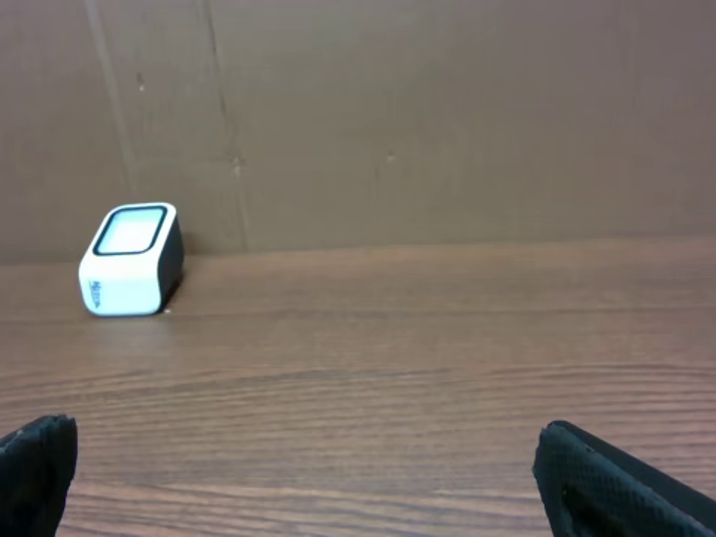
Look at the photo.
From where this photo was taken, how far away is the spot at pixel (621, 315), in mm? 456 mm
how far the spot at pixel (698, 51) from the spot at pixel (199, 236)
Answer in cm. 59.6 cm
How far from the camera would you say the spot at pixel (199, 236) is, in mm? 632 mm
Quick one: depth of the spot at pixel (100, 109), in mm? 562 mm
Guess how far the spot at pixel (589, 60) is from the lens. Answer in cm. 53.3 cm
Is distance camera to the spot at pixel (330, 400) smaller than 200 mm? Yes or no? no
